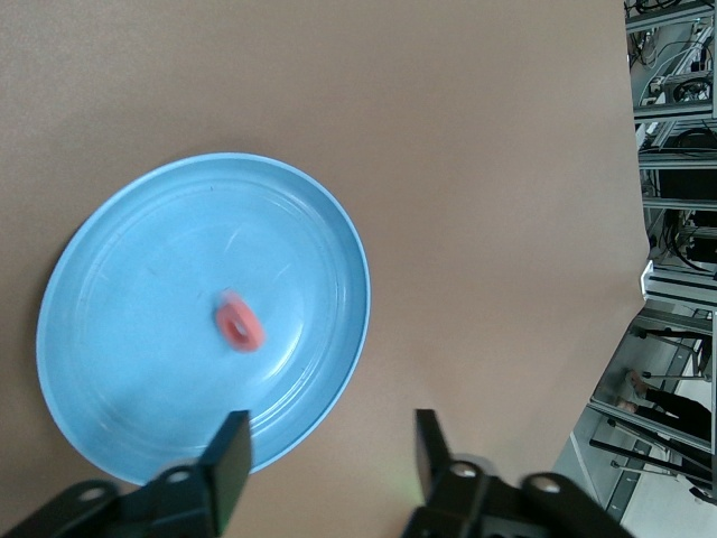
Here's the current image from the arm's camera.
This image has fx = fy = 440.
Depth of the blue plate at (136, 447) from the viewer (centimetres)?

23.6 centimetres

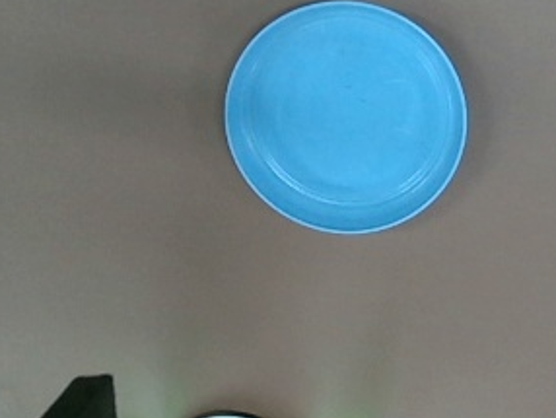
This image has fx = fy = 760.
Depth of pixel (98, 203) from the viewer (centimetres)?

70.8 centimetres

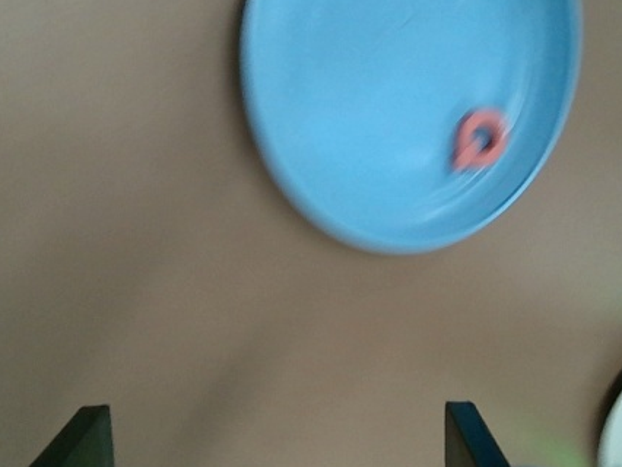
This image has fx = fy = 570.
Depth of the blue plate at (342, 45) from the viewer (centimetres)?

27.9 centimetres

